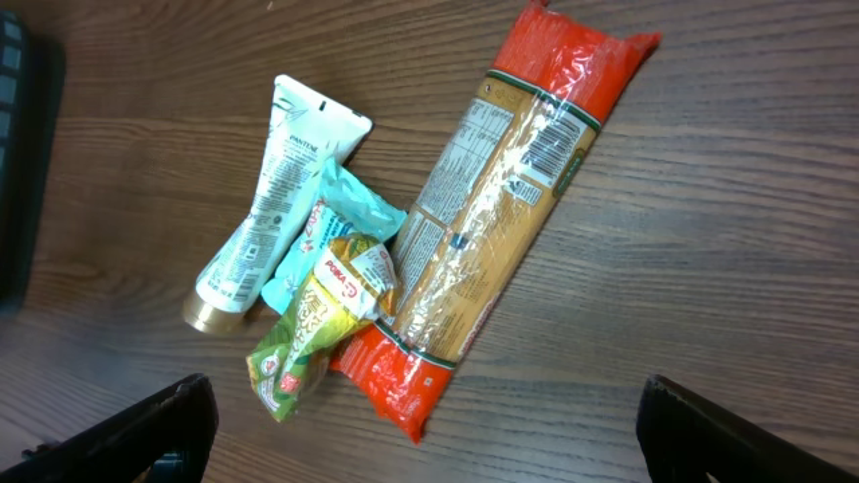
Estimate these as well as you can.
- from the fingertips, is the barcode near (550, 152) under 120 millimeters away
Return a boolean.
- false
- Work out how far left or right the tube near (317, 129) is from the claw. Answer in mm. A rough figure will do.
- left 83 millimeters
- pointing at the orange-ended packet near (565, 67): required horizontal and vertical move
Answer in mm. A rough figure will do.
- right 82 millimeters; up 57 millimeters
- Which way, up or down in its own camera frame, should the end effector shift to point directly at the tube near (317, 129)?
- up
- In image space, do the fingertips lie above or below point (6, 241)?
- below
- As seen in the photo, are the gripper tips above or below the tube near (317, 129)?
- below
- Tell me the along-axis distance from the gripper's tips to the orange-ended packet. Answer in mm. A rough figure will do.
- 205 millimeters
